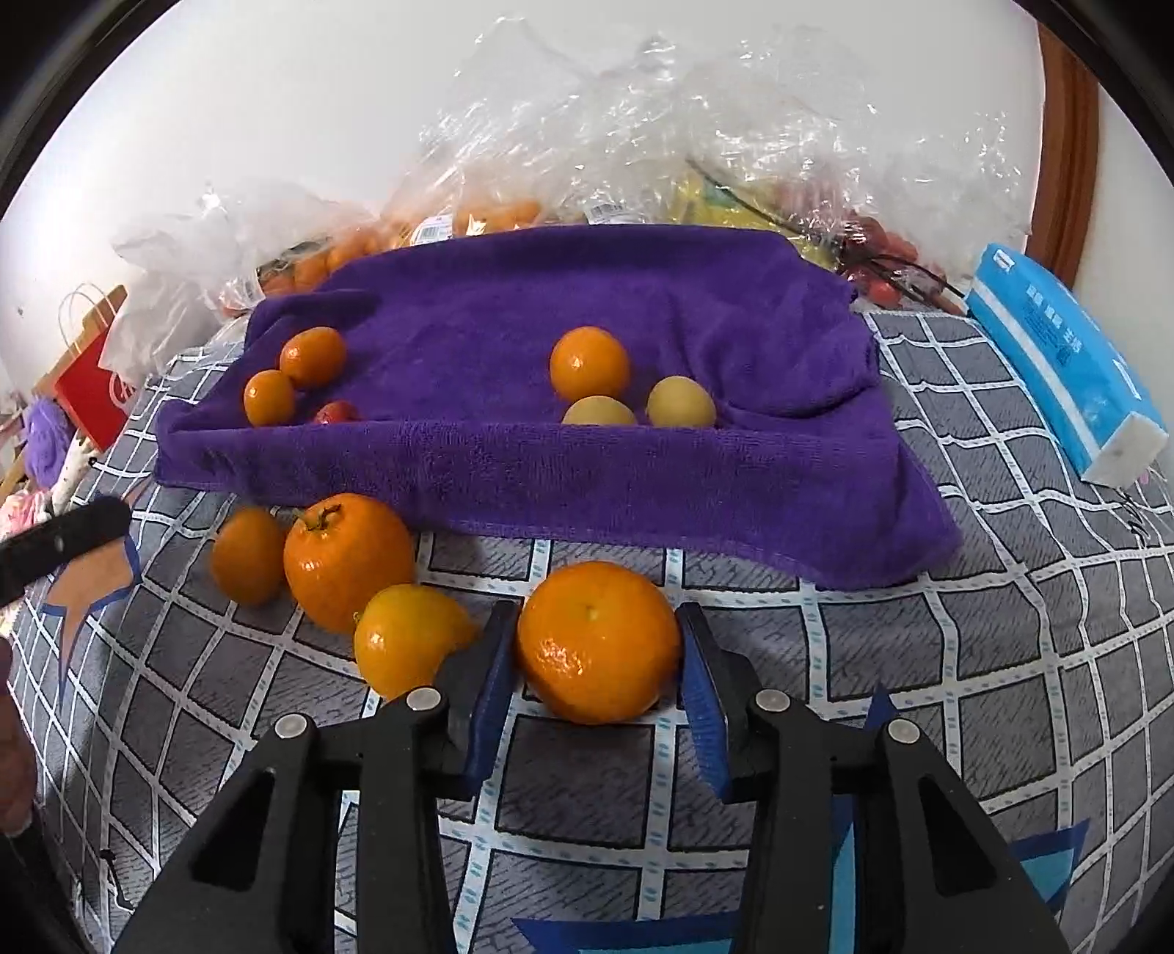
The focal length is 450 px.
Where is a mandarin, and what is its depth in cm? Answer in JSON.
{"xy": [599, 643], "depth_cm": 9.7}
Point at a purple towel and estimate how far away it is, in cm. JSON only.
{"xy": [514, 470], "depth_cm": 13.3}
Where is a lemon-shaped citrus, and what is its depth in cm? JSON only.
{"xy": [408, 639], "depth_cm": 9.8}
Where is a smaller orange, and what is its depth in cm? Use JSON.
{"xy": [246, 555], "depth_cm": 12.5}
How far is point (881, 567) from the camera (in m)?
0.118
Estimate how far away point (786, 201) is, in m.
0.248
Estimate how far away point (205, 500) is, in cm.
17.6
